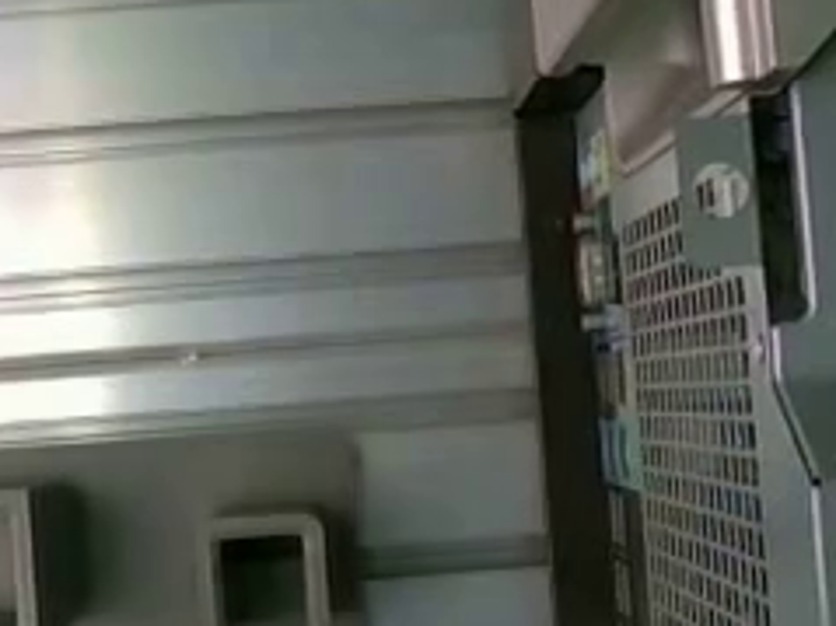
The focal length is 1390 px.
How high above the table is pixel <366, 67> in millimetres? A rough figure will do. 0 millimetres
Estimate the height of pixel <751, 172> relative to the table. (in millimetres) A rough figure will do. 150 millimetres
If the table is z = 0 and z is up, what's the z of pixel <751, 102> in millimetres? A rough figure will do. 150 millimetres
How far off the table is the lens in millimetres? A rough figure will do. 371 millimetres
